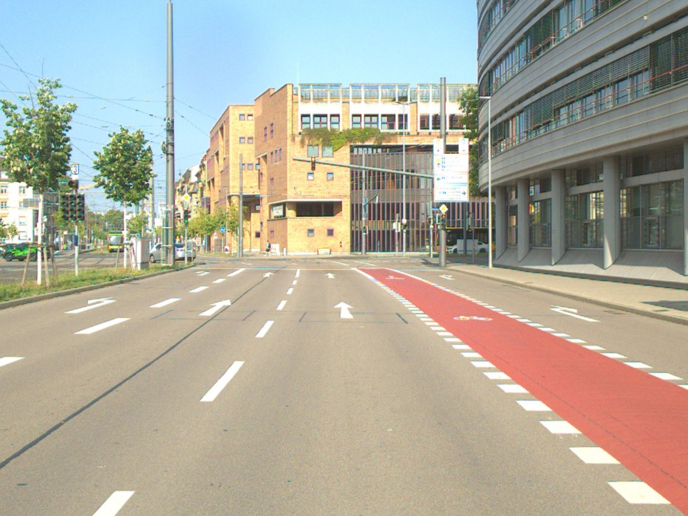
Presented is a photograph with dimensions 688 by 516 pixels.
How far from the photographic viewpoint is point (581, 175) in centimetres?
3743

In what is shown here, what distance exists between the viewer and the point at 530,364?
1148 centimetres

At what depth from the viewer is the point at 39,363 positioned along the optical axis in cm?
1111

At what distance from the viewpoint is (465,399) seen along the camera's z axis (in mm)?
8815

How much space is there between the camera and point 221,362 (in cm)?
1140

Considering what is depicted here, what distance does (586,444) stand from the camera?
22.5 ft

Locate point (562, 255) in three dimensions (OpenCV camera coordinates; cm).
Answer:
(939, -11, 3848)

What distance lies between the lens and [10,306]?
64.2 feet

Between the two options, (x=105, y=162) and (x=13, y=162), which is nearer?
(x=13, y=162)

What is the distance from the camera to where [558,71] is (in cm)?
3639

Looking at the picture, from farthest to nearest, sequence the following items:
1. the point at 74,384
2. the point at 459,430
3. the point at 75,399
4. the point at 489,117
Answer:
the point at 489,117, the point at 74,384, the point at 75,399, the point at 459,430

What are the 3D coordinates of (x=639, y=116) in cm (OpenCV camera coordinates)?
(953, -436, 2879)

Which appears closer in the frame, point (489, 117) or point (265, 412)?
point (265, 412)

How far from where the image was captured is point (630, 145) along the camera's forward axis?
29716 mm

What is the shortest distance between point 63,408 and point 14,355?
396 cm

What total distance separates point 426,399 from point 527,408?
993 millimetres

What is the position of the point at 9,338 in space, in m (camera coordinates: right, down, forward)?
(-5.08, 1.16, 13.88)

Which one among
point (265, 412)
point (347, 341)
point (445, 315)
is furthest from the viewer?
point (445, 315)

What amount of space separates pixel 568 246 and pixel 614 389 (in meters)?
30.2

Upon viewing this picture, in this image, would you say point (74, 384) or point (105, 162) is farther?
point (105, 162)

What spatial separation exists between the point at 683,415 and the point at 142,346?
777 centimetres

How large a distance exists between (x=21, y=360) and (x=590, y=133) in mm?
25820

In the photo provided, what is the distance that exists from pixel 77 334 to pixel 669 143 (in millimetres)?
20529
